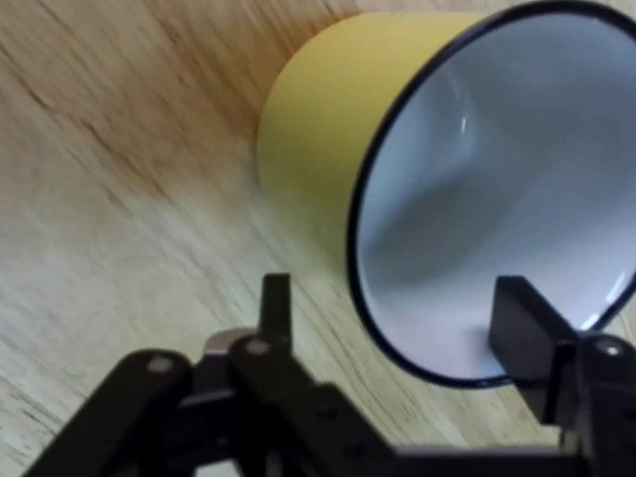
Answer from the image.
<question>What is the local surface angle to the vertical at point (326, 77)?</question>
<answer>0°</answer>
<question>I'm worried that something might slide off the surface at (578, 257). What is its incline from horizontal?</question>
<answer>69°</answer>
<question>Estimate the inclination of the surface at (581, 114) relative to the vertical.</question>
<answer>15°</answer>
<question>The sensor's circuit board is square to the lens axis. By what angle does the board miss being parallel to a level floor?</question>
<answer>32°</answer>
